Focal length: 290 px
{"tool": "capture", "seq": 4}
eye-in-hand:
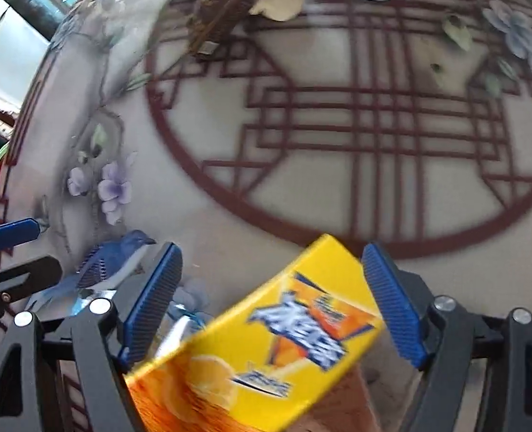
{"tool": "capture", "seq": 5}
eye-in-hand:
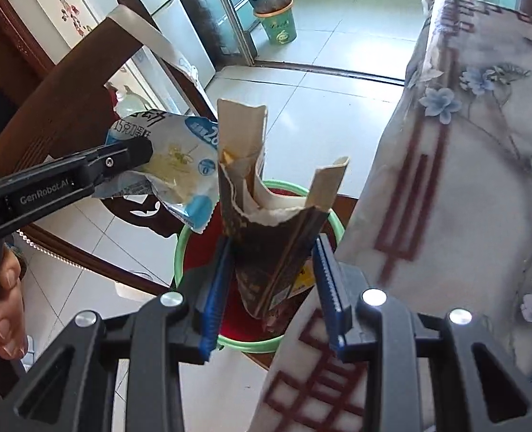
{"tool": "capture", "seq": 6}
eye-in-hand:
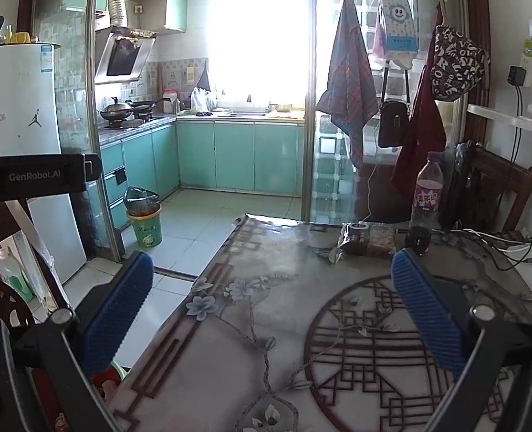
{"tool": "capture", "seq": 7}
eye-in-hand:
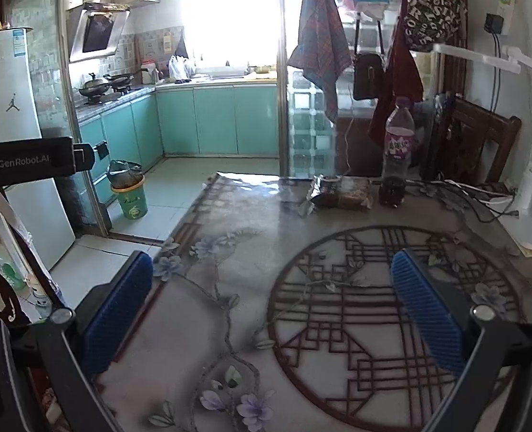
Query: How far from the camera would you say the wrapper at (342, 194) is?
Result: 25.3in
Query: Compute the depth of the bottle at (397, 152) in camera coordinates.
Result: 22.2in
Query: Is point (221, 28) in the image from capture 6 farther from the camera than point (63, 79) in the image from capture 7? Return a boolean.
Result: true
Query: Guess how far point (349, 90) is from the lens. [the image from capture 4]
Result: 7.4in
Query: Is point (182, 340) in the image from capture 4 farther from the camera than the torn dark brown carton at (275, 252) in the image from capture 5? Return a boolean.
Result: true
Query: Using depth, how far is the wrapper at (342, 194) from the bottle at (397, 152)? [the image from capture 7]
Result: 6.1in
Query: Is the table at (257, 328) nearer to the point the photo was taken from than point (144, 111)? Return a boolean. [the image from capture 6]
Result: true
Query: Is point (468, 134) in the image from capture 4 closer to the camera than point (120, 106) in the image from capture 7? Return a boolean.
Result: true
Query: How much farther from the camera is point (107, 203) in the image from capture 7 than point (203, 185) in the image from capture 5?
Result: 74.4in
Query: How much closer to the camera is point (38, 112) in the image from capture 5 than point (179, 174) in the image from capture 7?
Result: 90.5in
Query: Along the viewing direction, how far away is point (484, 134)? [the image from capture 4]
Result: 6.4in
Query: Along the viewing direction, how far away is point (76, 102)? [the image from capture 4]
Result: 10.0in
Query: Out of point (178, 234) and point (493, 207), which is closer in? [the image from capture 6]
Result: point (493, 207)
